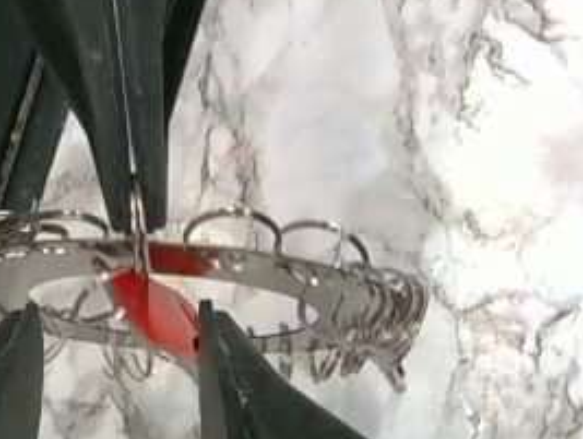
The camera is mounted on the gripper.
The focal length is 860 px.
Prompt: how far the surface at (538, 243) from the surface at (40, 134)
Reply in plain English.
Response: Just about 24.2cm.

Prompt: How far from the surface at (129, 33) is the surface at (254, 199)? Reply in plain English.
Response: It comes to 23.5cm.

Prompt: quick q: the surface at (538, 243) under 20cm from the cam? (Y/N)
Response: N

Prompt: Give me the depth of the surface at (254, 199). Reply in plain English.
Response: Approximately 40.5cm.

